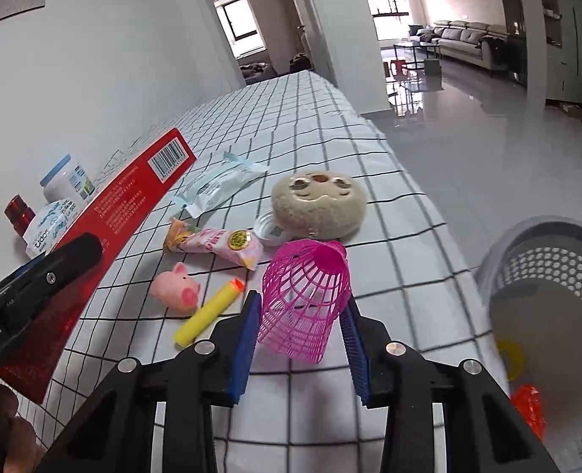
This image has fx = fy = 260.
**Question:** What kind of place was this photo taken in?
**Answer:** It was taken indoors, in a room with a smooth grey floor and pale walls.

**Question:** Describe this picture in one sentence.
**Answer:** A black gripper is at a pink mesh cup above a long table, with small toys, packages and other items scattered around it.

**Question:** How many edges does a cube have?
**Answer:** A cube has twelve edges.

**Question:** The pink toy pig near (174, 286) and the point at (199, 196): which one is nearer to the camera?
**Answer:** pink toy pig near (174, 286)

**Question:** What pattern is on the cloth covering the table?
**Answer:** A grid of dark lines

